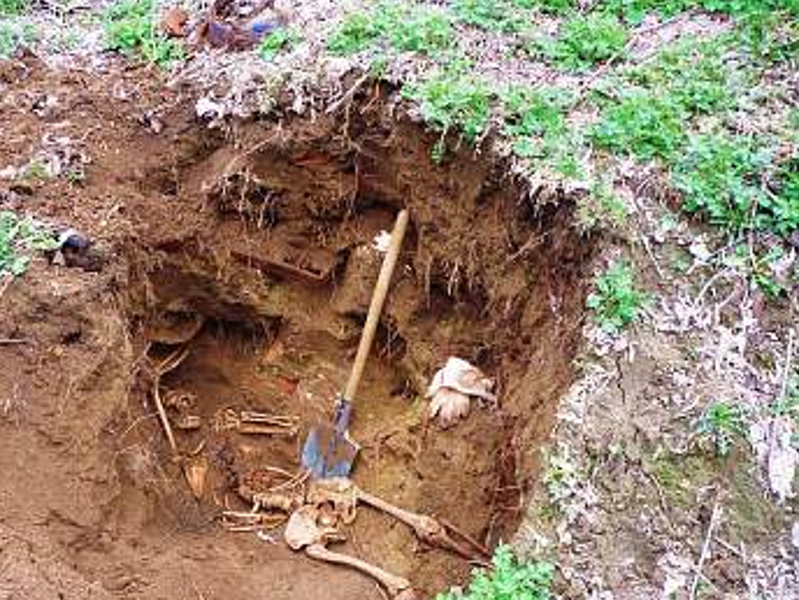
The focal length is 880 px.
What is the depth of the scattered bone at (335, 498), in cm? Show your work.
Edges: (305, 501), (357, 501)
Actual span ≈ 25.1 cm
Span in pixels = 357 − 305 = 52 px
Depth = focal length × actual span ÷ span in pixels = 880 × 25.1 ÷ 52 = 424.8 cm
